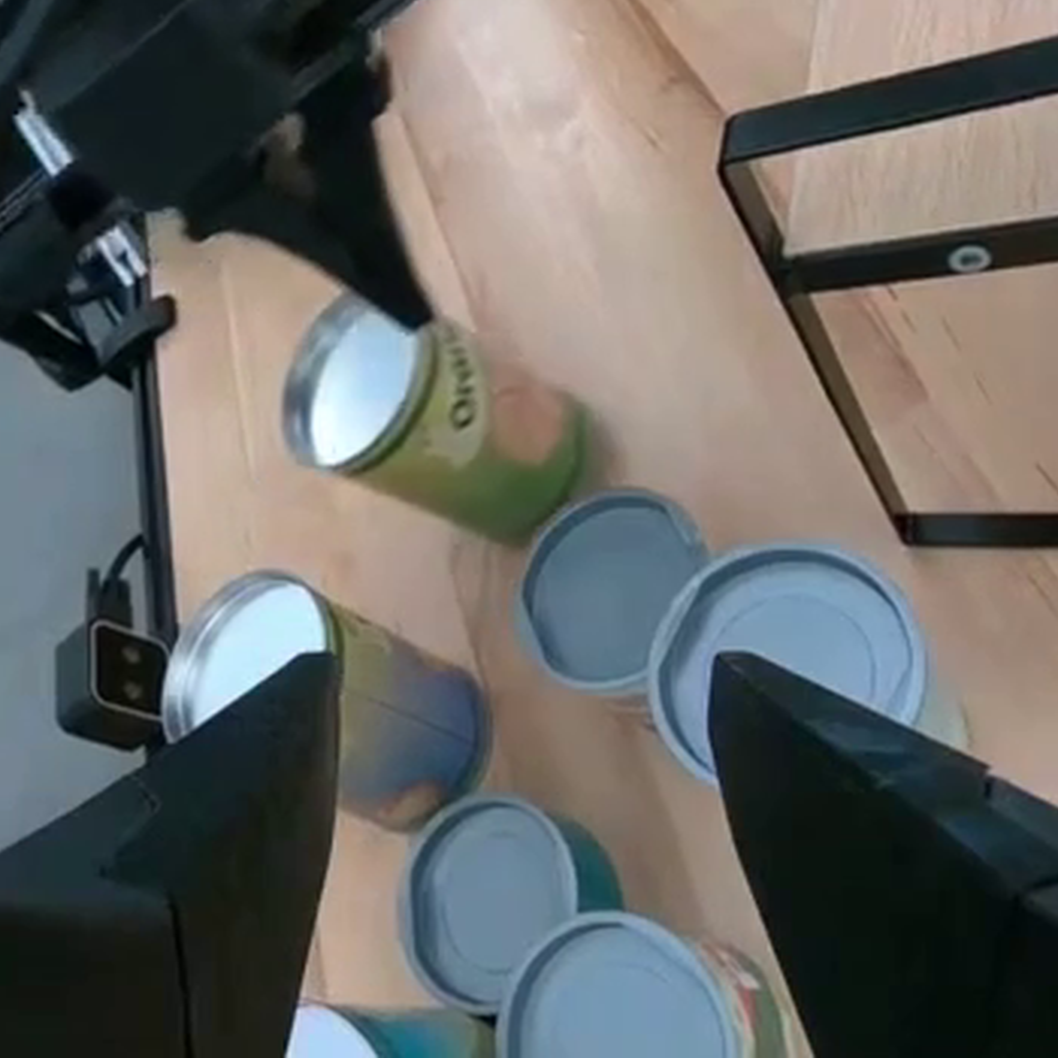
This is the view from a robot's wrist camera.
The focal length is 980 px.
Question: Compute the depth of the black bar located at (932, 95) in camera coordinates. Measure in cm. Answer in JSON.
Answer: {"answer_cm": 15.5}

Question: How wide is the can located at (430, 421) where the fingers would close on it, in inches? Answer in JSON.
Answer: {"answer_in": 2.4}

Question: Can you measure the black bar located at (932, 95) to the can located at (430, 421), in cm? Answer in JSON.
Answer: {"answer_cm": 18.5}

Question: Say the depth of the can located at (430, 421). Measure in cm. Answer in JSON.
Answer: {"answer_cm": 31.7}

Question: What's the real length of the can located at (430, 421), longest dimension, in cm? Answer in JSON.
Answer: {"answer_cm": 11.5}

